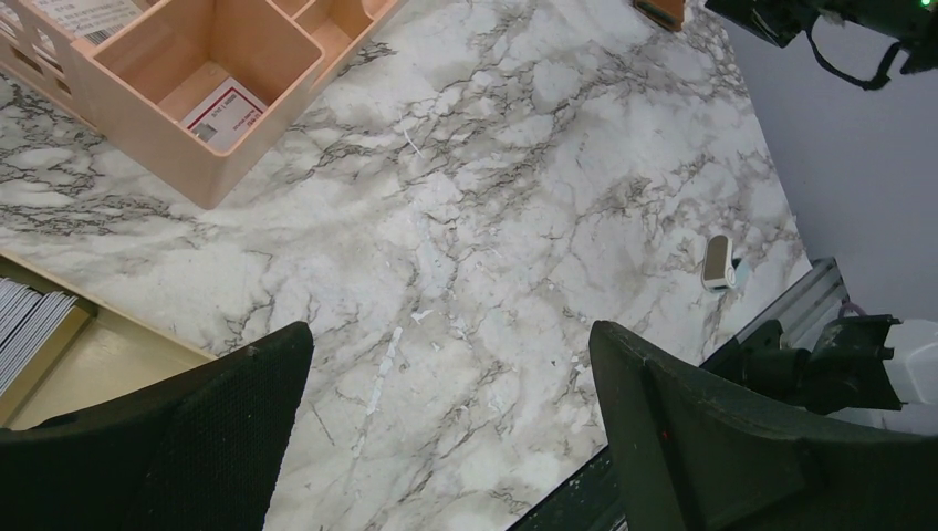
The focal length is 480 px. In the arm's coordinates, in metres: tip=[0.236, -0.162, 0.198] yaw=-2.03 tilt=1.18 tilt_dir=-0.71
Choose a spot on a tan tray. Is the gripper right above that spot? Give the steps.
Tan tray: pixel (298, 50)
Where the gripper would land: (305, 359)
Error right in the picture ≈ -0.035 m
Error up in the picture ≈ 0.159 m
Picture right, in the arm's axes = (cos(yaw), sin(yaw)) = (cos(-2.03), sin(-2.03)) = (-0.443, -0.896)
Picture up, in the arm's axes = (-sin(yaw), cos(yaw)) = (0.896, -0.443)
Move = error right × picture right + error up × picture up = -0.035 × (-0.443, -0.896) + 0.159 × (0.896, -0.443) = (0.158, -0.039) m
Target = tip + move = (0.236, -0.162) + (0.158, -0.039) = (0.394, -0.201) m
Length of the move = √(0.158² + (-0.039)²) = 0.163 m
Lined up (within 0.02 m)? 0.163 ≥ 0.02, so no
